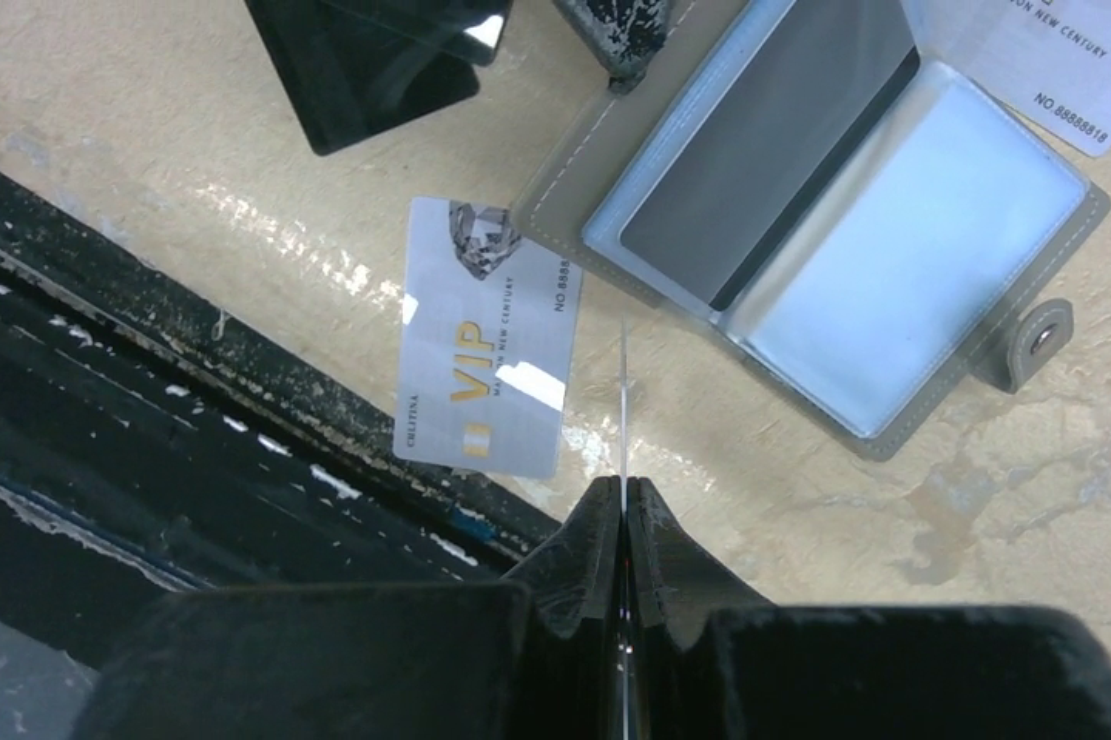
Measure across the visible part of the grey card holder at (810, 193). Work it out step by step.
True size: about 9.9 cm
Opposite edges: (737, 355), (932, 58)
Size in pixels = sqrt((932 - 737)^2 + (355 - 58)^2) = 355 px
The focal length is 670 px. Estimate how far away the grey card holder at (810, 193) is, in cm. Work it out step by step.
Depth = focal length * true size / size in pixels = 670 * 9.9 / 355 = 18.7 cm
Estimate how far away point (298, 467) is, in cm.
22.1
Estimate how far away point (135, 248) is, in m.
0.206
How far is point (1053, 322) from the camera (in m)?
0.193
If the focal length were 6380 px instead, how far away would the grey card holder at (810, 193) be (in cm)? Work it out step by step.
Depth = focal length * true size / size in pixels = 6380 * 9.9 / 355 = 177.9 cm
